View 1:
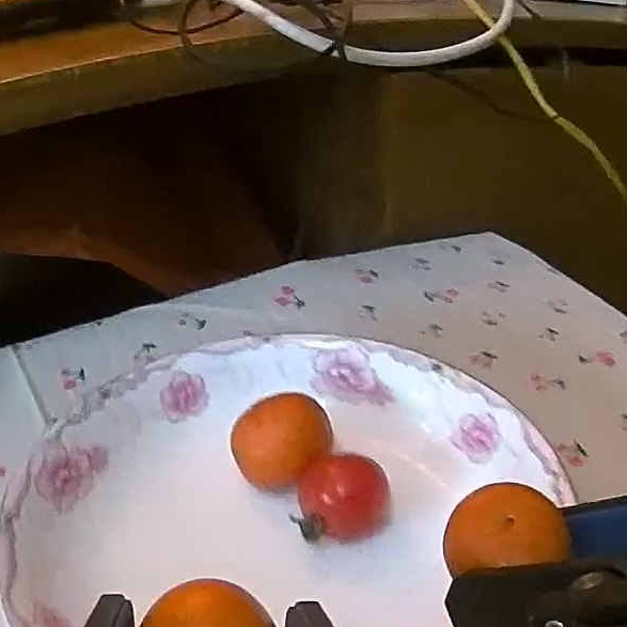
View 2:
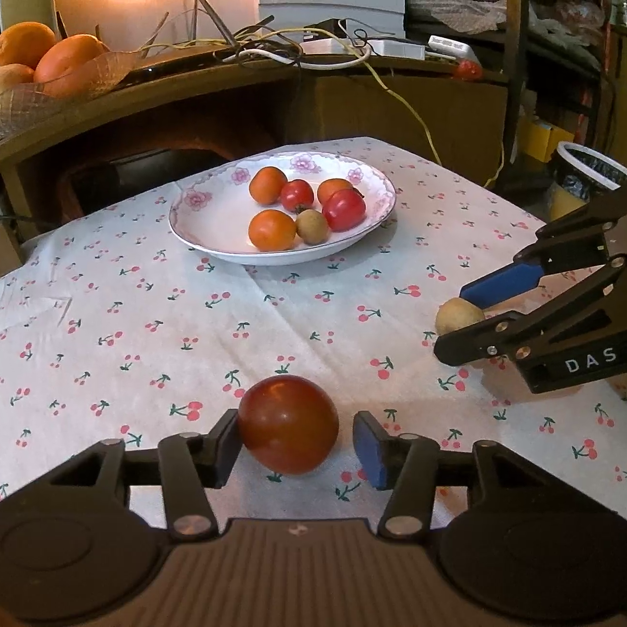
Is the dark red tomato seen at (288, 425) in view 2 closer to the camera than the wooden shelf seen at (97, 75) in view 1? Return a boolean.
True
